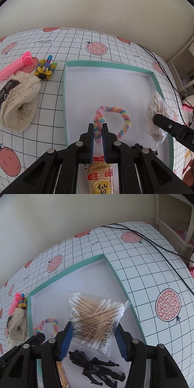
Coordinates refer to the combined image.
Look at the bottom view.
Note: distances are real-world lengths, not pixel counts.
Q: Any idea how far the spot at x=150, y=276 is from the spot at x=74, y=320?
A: Approximately 182 mm
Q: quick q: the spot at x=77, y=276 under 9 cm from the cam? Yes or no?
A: No
